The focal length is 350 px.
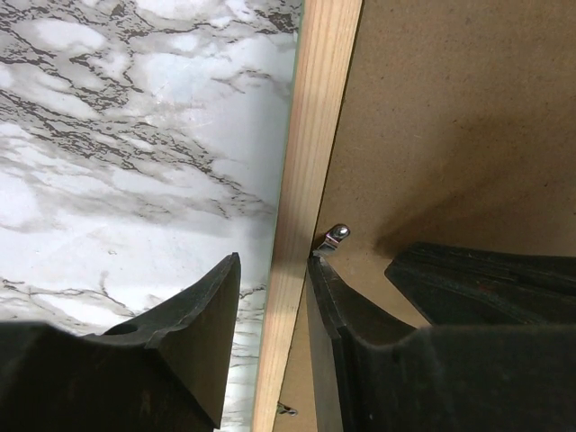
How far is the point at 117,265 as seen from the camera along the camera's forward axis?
0.173 meters

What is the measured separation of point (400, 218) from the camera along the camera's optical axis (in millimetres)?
142

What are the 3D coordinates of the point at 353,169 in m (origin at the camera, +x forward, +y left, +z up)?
(0.129, -0.023, 0.018)

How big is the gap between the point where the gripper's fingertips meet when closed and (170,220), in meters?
0.051

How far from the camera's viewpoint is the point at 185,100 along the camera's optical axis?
124 millimetres

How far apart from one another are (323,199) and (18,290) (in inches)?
6.67

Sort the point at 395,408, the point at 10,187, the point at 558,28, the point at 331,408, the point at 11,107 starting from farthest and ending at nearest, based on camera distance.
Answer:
1. the point at 10,187
2. the point at 11,107
3. the point at 558,28
4. the point at 331,408
5. the point at 395,408

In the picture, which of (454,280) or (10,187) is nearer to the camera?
(454,280)

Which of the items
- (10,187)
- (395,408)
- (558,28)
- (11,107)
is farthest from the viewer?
(10,187)

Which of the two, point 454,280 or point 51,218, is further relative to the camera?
point 51,218

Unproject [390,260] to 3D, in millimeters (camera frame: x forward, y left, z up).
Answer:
(156, -44, -18)

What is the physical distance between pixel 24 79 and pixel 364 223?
0.133 metres

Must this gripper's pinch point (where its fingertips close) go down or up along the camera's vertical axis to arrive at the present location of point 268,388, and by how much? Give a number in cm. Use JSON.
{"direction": "down", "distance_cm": 8.1}

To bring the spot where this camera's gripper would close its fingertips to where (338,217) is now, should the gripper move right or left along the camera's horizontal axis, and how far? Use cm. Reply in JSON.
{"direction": "right", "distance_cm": 2.6}

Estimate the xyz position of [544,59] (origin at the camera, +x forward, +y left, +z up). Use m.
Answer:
(0.105, -0.077, 0.049)

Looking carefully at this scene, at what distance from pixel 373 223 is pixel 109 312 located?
0.504 feet

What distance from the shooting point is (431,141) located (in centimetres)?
12.2

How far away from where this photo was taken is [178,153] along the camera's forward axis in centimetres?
13.7

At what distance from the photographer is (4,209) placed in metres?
0.152

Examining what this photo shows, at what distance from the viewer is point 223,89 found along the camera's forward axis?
0.399 ft

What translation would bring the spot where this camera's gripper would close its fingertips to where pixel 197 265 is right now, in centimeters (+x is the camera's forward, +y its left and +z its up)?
(2.5, 3.9, -0.4)

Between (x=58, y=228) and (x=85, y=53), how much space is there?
0.271 ft

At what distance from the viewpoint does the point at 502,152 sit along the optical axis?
4.87 inches

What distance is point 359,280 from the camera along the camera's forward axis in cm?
16.4

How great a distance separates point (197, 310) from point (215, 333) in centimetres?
1.7

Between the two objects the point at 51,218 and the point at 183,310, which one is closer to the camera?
the point at 183,310

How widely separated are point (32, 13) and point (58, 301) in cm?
14.4
